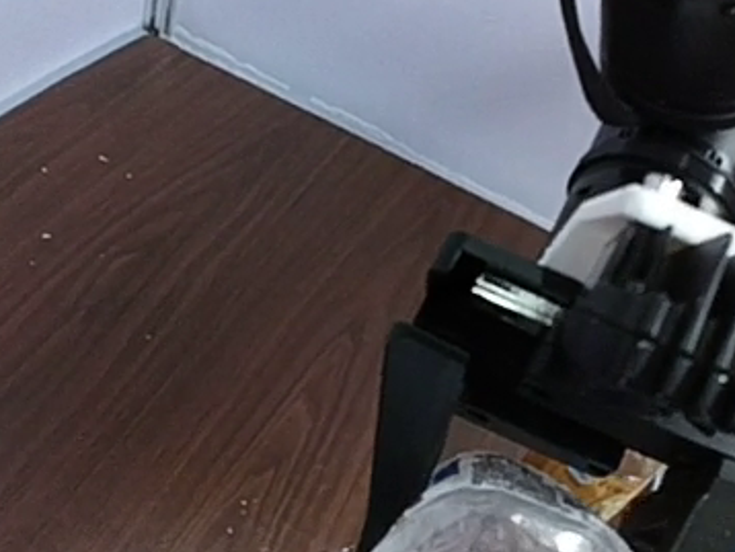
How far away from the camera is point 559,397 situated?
15.2 cm

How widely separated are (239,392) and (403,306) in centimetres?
17.0

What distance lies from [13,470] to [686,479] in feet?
1.34

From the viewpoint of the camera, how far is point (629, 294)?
0.275 feet

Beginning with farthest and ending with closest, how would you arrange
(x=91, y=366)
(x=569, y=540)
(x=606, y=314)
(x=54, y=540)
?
(x=91, y=366) → (x=54, y=540) → (x=569, y=540) → (x=606, y=314)

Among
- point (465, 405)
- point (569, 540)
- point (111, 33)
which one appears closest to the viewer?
point (569, 540)

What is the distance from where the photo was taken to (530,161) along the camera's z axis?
73.7 centimetres

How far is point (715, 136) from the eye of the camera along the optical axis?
0.571ft

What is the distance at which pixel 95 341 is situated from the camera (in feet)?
1.61

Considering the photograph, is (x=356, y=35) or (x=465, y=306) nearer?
(x=465, y=306)

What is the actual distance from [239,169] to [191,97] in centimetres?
12.6

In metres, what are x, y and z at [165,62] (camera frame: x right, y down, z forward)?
(-0.240, -0.241, 0.755)

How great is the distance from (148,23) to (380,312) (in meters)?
0.52

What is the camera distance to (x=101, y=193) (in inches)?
23.28

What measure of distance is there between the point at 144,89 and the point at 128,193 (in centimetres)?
17.3

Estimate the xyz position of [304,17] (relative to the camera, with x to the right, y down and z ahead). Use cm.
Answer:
(-7.9, -29.5, 75.9)

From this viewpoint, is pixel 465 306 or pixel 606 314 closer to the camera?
pixel 606 314

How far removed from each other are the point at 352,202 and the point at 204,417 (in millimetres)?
281

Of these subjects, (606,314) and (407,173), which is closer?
(606,314)

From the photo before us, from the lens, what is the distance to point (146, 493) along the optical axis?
422mm

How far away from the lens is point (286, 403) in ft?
1.64

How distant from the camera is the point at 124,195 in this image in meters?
0.60

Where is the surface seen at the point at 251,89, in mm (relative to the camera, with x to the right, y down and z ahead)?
(-136, -209, 762)
